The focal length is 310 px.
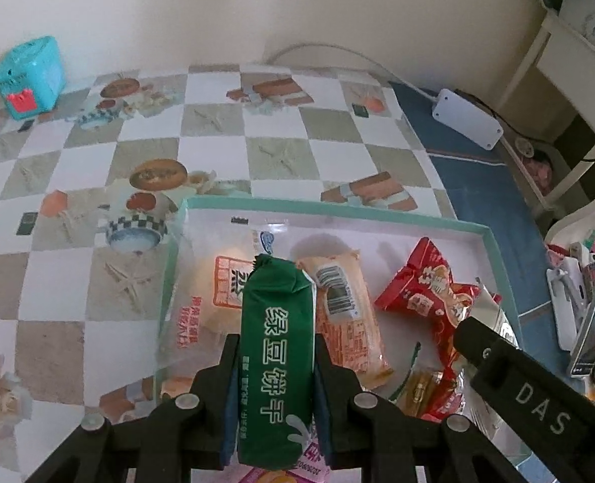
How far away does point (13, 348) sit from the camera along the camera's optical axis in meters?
0.148

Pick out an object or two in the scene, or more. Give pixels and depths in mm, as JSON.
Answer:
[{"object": "green-rimmed tray", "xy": [449, 225], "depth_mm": 269}, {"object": "green biscuit pack", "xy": [276, 351], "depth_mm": 93}]

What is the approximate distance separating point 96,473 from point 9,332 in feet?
0.692

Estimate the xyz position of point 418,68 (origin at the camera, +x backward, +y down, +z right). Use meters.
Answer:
(-0.423, -0.285, 0.203)

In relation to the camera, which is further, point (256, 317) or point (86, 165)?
point (86, 165)

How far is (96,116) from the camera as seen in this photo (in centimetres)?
28.0

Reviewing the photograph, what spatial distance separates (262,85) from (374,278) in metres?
0.267

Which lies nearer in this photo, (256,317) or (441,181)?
(256,317)

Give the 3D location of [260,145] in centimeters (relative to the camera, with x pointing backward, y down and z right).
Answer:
(-29.7, -9.6, -3.6)

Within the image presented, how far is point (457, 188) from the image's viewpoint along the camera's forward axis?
33.9cm

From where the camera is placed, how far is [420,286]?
0.704ft

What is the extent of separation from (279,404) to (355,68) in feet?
1.524

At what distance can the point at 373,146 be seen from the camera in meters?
0.335

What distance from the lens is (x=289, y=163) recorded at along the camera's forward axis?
29.1 cm

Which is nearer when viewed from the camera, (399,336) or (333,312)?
(333,312)

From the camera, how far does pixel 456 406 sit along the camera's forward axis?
0.170m

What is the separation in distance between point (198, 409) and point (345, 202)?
238mm

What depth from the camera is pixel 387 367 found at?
18.6 cm
